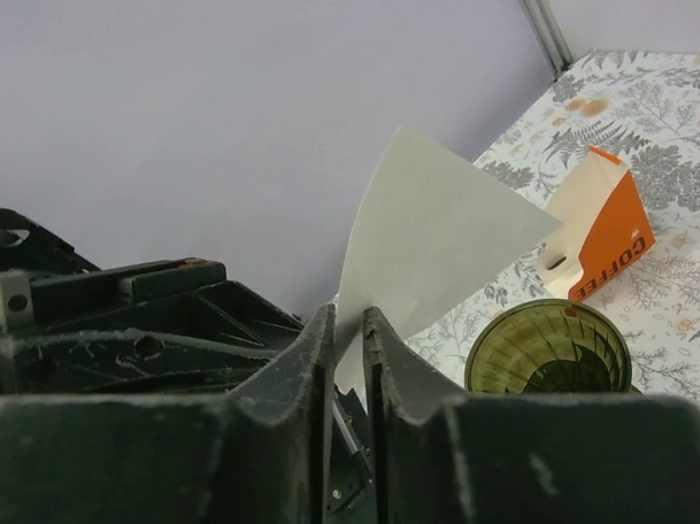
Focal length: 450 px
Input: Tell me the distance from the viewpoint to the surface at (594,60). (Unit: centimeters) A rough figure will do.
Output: About 78 centimeters
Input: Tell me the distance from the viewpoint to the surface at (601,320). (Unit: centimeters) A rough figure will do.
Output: About 29 centimeters
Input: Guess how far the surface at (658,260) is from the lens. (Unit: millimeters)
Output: About 499 millimeters
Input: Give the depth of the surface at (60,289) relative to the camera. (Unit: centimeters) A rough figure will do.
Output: About 18 centimeters
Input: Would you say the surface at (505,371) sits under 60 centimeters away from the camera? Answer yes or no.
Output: Yes
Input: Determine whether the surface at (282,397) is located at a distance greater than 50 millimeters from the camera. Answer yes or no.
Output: Yes
